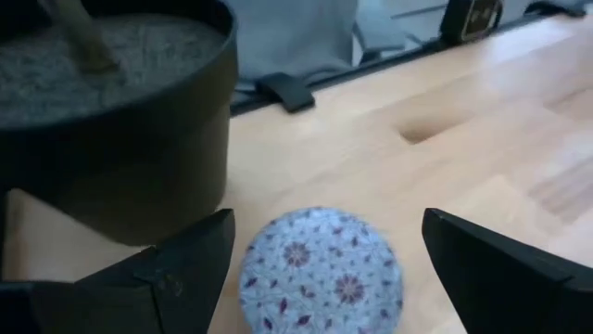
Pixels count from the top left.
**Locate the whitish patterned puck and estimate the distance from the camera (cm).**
(319, 269), 12cm

